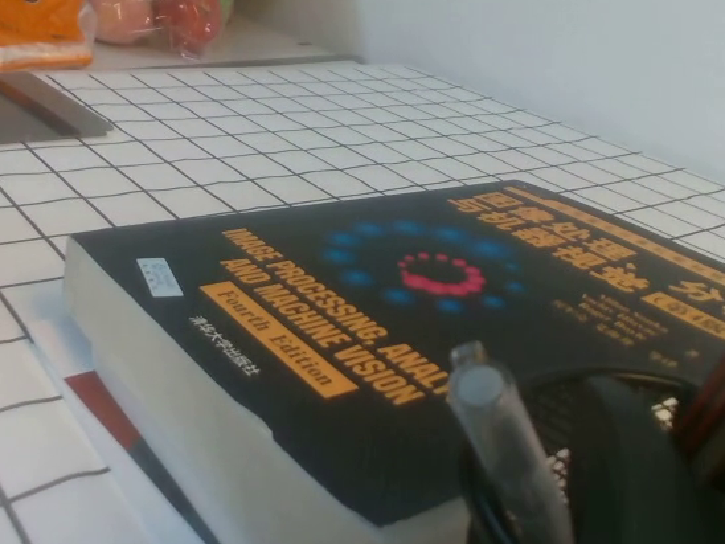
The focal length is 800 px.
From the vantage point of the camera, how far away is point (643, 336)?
0.972 ft

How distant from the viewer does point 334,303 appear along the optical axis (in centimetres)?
28.3

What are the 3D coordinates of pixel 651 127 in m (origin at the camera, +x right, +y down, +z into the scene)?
(0.270, -0.135, 0.764)

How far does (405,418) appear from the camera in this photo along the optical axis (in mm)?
225

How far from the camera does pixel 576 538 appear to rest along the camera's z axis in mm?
106

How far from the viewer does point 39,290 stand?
36.8cm

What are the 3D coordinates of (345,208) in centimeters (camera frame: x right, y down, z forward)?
(-0.8, -2.9, 37.0)

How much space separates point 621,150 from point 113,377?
60.5 centimetres

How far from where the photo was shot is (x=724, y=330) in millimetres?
312

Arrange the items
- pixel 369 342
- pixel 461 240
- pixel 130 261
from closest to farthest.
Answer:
1. pixel 369 342
2. pixel 130 261
3. pixel 461 240

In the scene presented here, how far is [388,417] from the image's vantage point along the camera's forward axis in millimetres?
225

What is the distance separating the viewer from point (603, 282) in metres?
0.336

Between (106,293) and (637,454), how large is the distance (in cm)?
22.2

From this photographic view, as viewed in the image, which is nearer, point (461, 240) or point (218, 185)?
point (461, 240)

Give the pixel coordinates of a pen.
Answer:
(503, 457)

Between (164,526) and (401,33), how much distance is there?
0.833 metres

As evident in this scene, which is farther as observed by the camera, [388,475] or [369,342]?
[369,342]

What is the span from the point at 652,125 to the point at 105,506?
2.153 ft
